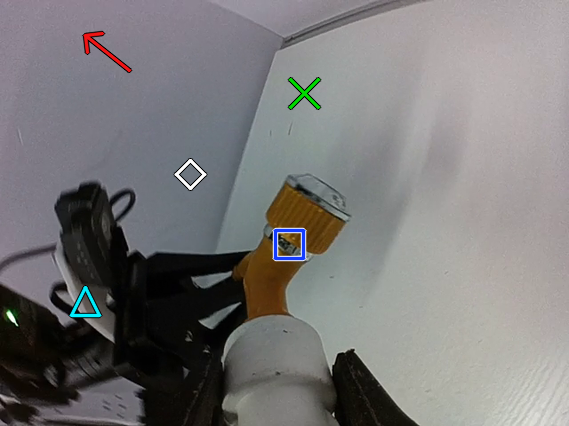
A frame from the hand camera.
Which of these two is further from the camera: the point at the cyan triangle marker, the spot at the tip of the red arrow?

the spot at the tip of the red arrow

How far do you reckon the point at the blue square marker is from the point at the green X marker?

39.7 centimetres

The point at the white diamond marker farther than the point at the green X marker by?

12.5 centimetres

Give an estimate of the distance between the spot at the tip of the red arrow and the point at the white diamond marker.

35.8 centimetres

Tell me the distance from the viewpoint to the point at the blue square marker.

14.7 centimetres

